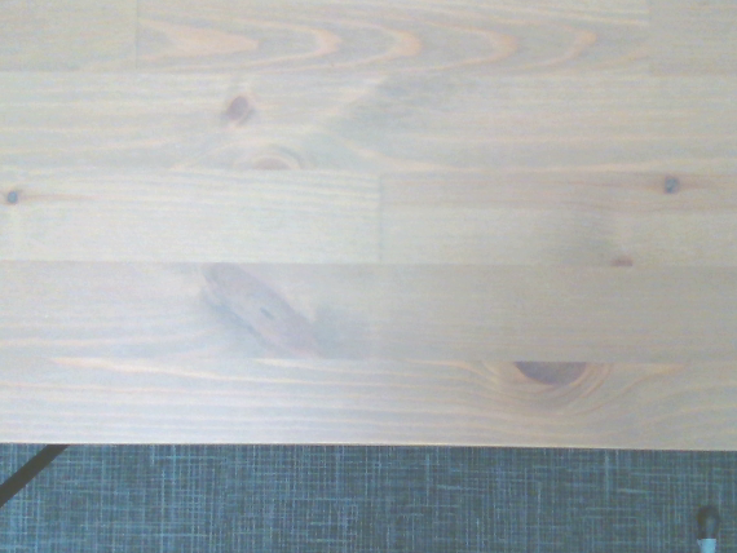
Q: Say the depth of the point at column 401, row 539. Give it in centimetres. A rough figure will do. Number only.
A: 110
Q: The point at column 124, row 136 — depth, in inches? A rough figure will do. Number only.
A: 15
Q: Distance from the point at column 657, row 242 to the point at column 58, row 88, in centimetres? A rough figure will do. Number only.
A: 29
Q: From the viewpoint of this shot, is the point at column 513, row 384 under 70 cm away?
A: Yes.
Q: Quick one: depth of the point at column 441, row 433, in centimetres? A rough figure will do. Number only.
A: 36
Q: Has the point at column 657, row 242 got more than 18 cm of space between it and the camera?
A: Yes.
